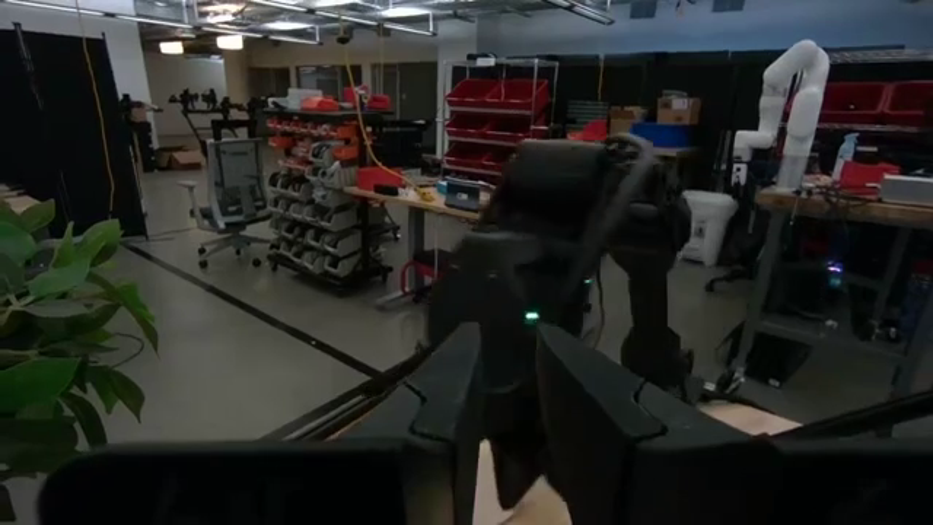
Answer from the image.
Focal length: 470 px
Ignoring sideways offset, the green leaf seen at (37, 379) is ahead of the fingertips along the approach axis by 95 millimeters.
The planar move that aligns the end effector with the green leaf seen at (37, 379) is 218 millimeters to the left and 73 millimeters down.
